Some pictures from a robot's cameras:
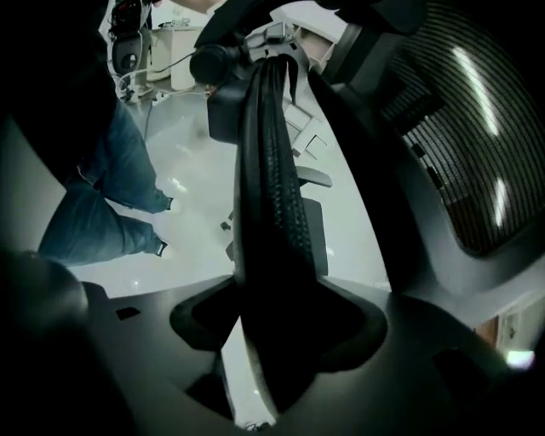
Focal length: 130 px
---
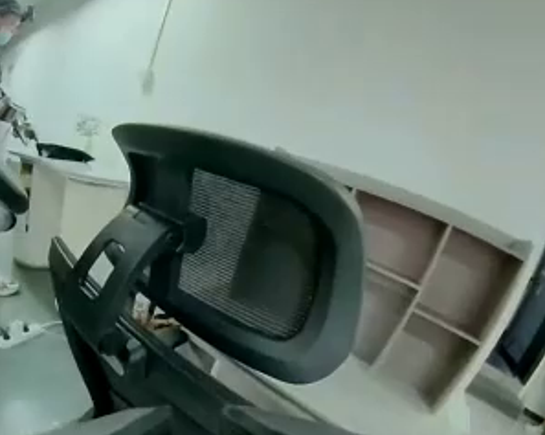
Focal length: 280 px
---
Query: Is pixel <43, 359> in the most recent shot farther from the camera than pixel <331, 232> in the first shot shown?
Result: no
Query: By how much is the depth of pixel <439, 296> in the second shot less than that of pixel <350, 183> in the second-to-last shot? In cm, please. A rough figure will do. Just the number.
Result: 118
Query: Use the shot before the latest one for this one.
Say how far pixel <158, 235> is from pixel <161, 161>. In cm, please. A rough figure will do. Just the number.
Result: 70
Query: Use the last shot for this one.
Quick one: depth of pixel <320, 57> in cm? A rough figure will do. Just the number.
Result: 122
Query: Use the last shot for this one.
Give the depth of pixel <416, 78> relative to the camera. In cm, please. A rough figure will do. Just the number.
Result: 106
